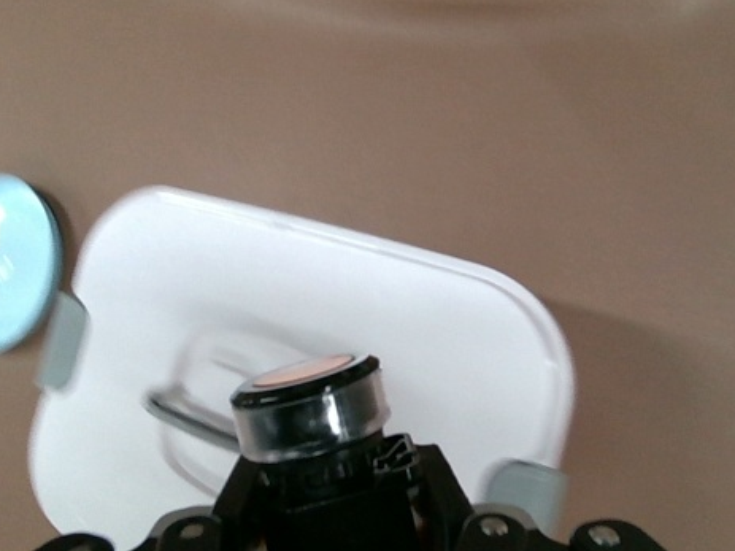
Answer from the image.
the surface at (288,350) depth from viewpoint (cm): 35.3
the switch at pixel (310,416) z-depth (cm): 13.0
viewer distance to the container lid at pixel (427,327) (cm): 31.9
the surface at (583,367) depth value (cm): 43.1
